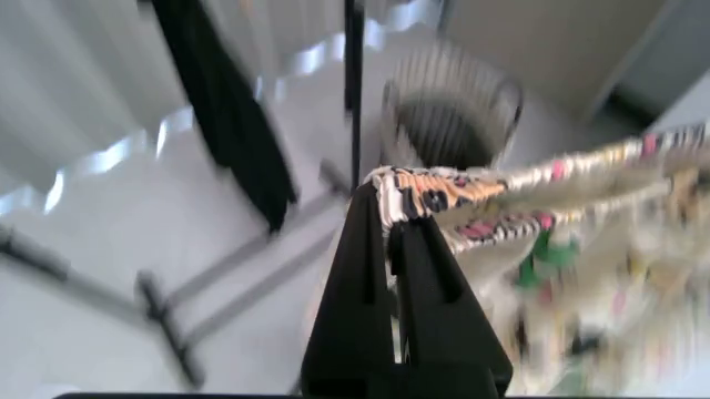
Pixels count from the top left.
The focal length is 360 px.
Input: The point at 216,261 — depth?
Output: Estimated at 1174 mm.
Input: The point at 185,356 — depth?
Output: Estimated at 1007 mm.
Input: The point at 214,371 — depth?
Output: Estimated at 1003 mm.
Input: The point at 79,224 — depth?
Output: Estimated at 1229 mm.
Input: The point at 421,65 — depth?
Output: Estimated at 1090 mm.
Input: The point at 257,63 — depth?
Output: Estimated at 1464 mm.
